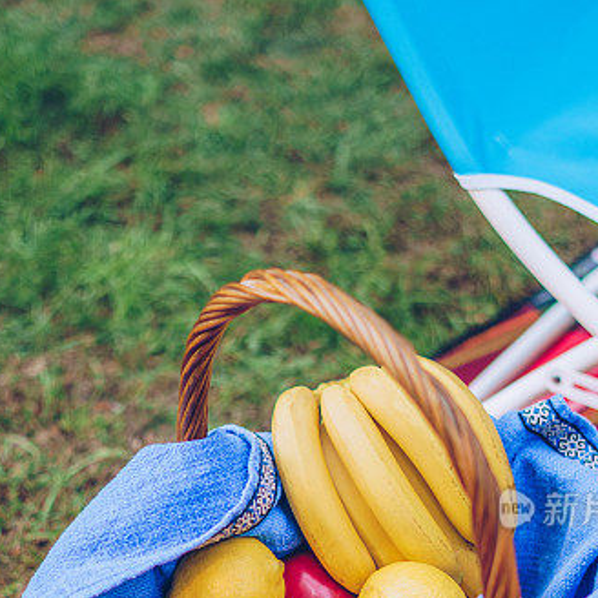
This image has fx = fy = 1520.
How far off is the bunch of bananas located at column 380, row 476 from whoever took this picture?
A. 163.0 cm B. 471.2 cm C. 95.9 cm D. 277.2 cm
C. 95.9 cm

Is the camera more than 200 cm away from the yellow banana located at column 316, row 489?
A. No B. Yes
A. No

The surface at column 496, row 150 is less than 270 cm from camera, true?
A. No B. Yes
B. Yes

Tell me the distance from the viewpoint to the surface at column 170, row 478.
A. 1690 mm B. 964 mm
B. 964 mm

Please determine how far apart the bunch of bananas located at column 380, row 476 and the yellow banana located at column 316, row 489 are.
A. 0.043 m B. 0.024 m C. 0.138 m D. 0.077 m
A. 0.043 m

